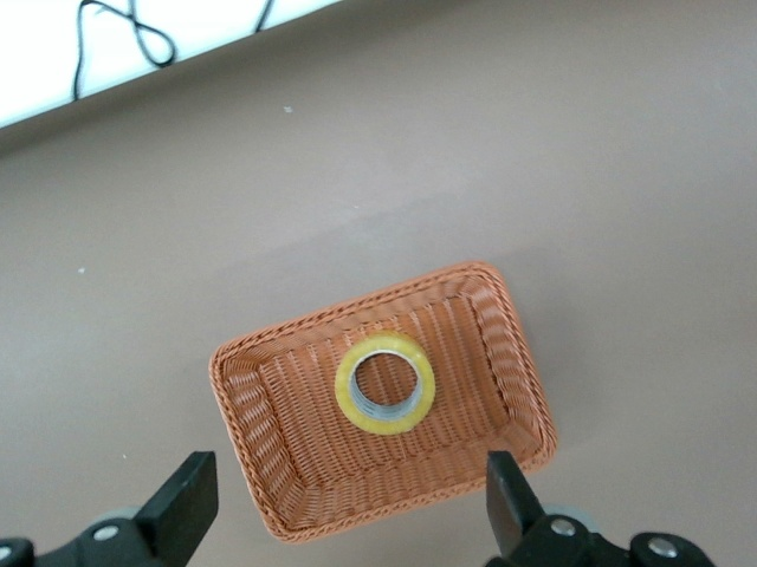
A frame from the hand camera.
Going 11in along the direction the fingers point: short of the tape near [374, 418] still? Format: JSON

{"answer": true}

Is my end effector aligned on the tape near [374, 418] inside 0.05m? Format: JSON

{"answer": false}

